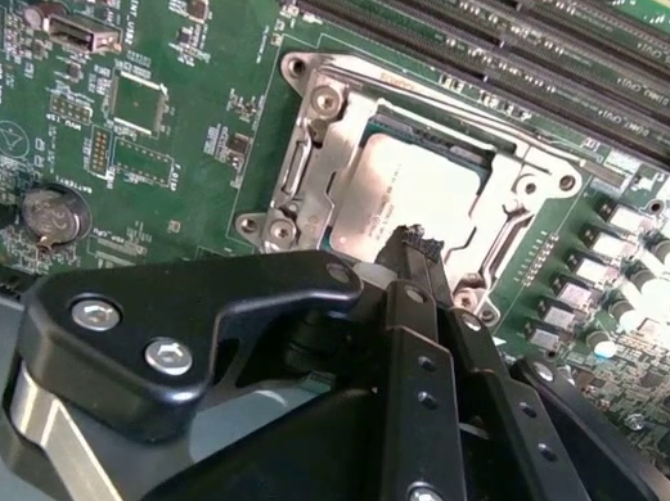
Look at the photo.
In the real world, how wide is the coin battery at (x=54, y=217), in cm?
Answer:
Close to 2.3 cm.
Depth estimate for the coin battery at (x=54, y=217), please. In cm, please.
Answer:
Around 17.7 cm.
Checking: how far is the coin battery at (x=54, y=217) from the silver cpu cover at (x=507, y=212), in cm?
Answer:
15.7 cm
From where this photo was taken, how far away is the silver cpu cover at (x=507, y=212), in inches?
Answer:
It's 6.7 in away.
